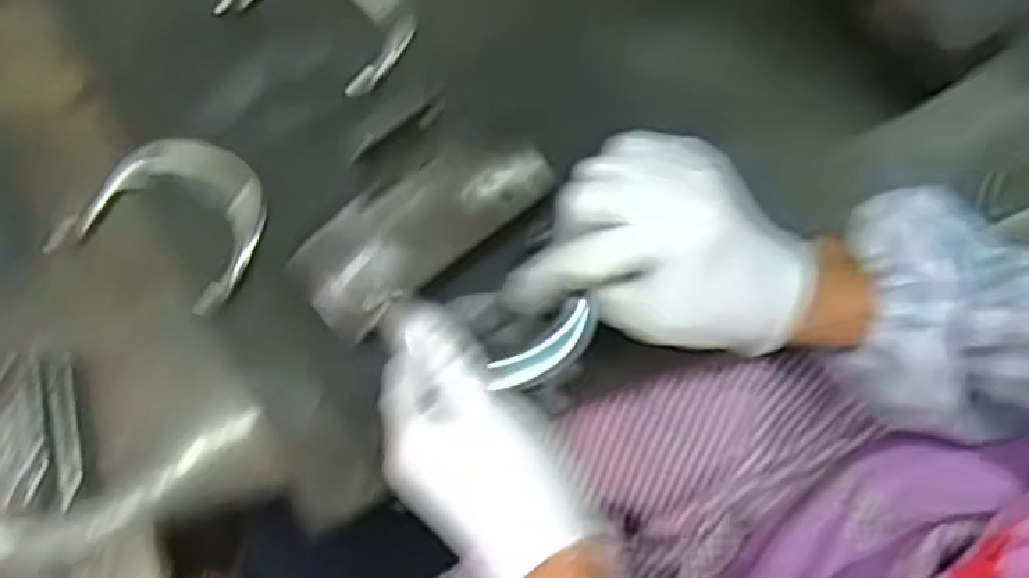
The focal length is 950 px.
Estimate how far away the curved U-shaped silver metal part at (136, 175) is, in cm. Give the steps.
Opposite edges: (63, 219), (239, 288)
Physical size ≈ 9.5 cm
Apparent size = √((239 - 63)² + (288 - 219)²) = 189 px
Distance = focal length · physical size / apparent size = 950 · 9.5 / 189 = 47.8 cm
